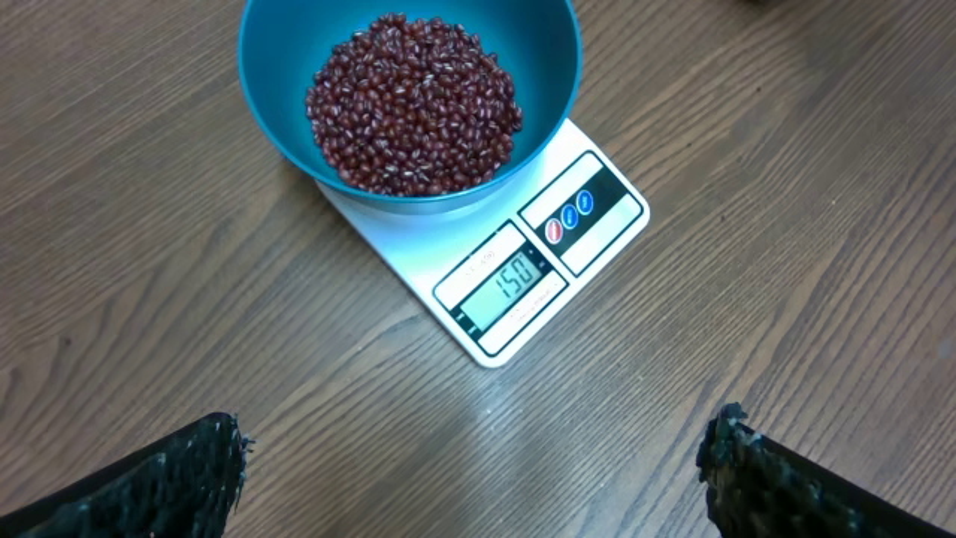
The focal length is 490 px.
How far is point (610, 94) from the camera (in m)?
0.353
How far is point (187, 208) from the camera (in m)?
0.312
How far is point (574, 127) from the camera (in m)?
0.319
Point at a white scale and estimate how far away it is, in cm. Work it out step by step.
Pixel: (496, 260)
Edges: (405, 281), (576, 125)
Size in the image = √((576 − 405)² + (281 − 125)²) = 231 px
Real size ≈ 15.1 cm
Distance = focal length × real size / size in the image = 490 × 15.1 / 231 = 32.0 cm
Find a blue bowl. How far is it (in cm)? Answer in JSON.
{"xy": [293, 29], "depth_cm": 26.5}
